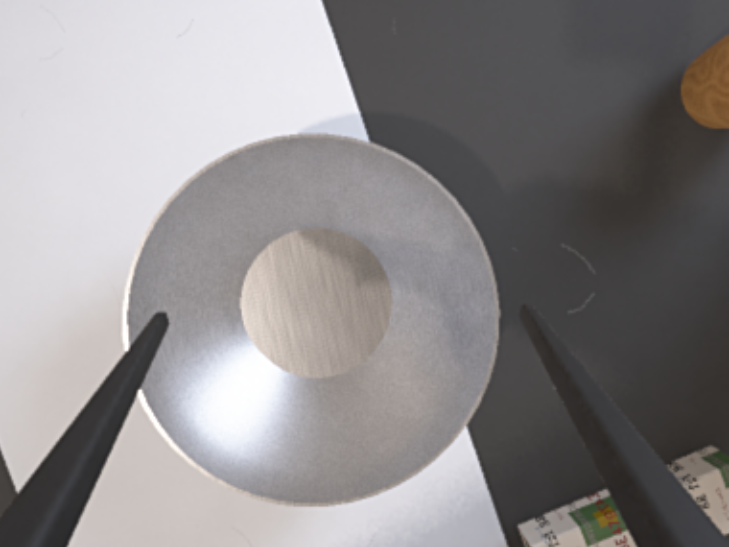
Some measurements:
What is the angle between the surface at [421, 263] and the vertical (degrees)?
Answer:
43°
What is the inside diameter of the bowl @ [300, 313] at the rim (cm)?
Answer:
13.4 cm
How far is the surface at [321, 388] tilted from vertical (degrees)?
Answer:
47°
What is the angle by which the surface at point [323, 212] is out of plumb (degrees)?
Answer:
45°
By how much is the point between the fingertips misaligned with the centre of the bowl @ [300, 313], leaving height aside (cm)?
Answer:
1.3 cm
